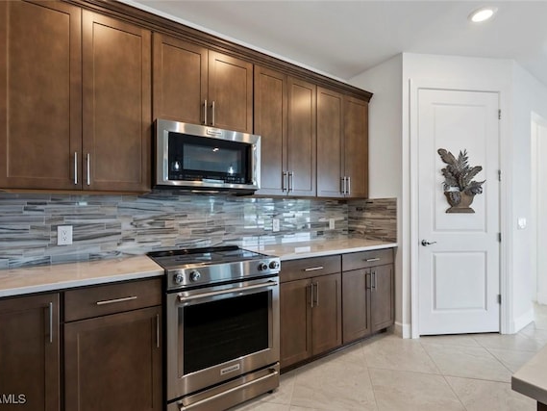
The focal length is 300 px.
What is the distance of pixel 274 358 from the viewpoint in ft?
6.83

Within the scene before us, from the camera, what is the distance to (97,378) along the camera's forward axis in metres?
1.49

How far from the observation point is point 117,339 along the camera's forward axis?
5.09 ft

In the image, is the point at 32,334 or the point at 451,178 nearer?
the point at 32,334

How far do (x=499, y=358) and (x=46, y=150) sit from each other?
367cm

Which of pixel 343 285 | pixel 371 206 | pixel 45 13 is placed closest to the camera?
pixel 45 13

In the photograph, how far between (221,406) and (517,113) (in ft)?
12.5

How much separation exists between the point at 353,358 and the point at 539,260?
3403 mm

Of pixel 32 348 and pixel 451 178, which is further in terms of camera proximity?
pixel 451 178

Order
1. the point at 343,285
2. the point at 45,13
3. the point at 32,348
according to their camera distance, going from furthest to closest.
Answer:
1. the point at 343,285
2. the point at 45,13
3. the point at 32,348

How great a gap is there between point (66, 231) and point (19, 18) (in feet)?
4.04

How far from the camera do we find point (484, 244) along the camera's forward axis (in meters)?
3.00

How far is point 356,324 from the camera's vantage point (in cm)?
268

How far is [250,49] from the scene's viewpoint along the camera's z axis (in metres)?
2.38

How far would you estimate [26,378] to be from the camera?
1334mm

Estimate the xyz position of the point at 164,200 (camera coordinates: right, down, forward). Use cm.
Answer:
(-87, -4, 235)

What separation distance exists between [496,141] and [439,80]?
0.84m

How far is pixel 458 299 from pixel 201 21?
349 cm

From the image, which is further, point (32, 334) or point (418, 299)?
point (418, 299)

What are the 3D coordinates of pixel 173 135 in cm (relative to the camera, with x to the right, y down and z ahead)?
(-68, -47, 197)

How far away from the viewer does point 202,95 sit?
2.16 metres

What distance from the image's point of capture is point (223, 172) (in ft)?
7.20

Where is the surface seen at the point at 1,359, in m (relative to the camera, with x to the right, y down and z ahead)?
(-1.21, 0.68, 1.28)
